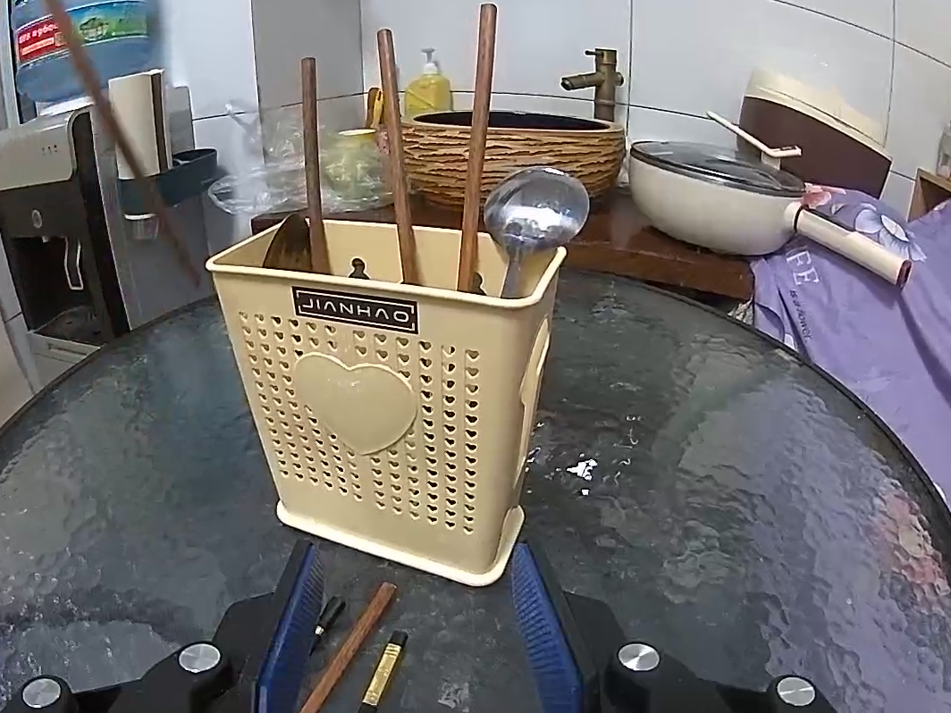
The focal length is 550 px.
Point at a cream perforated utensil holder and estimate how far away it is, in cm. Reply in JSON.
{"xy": [393, 400], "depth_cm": 22.0}
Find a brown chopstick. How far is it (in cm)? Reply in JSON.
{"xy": [403, 203], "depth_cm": 24.2}
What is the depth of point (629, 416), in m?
0.39
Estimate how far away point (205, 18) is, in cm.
74.2
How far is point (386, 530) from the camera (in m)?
0.28
